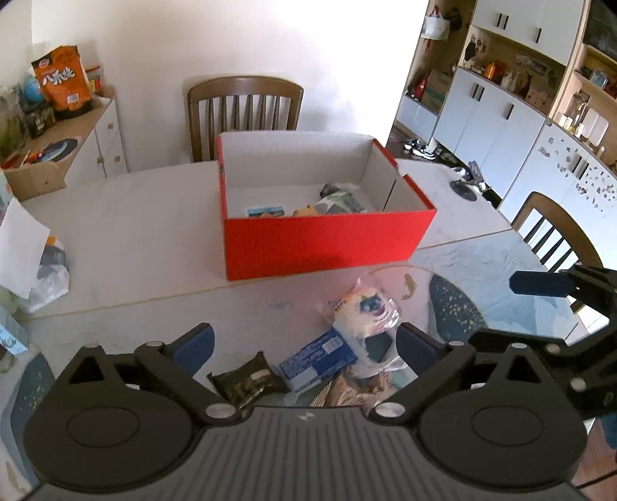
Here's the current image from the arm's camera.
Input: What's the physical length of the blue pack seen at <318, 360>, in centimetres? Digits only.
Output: 7.6
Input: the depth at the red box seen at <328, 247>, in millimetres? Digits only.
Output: 360
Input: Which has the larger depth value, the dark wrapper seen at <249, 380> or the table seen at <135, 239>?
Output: table
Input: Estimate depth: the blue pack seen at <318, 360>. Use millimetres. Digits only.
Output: 283
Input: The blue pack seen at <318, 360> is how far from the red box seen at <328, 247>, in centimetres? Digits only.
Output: 14.2
